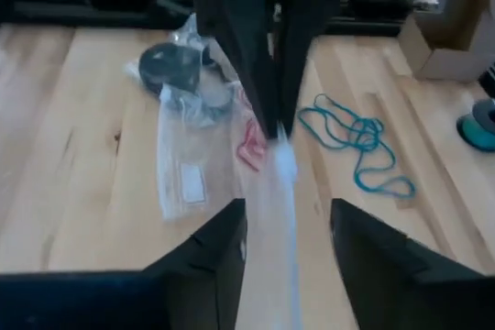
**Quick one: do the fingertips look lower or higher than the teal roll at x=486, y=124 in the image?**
lower

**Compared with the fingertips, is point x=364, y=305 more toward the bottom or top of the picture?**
bottom

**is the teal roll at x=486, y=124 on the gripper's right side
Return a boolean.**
true

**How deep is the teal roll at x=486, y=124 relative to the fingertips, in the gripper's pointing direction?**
27.9 cm

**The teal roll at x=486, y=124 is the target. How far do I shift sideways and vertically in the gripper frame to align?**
right: 27.3 cm and down: 3.0 cm

